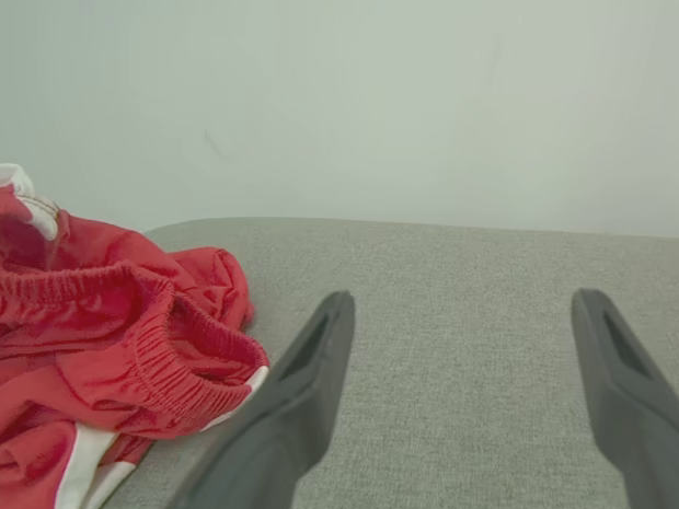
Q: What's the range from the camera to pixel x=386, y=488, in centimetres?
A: 21.5 cm
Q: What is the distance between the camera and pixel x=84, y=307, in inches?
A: 10.1 in
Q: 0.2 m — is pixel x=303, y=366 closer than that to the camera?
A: Yes
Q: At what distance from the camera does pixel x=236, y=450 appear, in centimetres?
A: 7.4 cm
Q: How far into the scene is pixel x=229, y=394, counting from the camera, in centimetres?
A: 23.6 cm
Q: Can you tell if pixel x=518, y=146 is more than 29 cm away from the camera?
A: Yes
